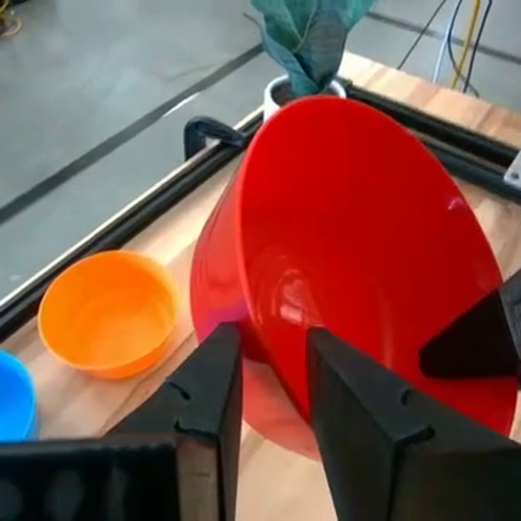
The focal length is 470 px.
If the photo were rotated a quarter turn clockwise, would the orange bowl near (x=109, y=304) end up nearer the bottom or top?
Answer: top
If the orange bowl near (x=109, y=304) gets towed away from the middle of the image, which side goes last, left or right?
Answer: right
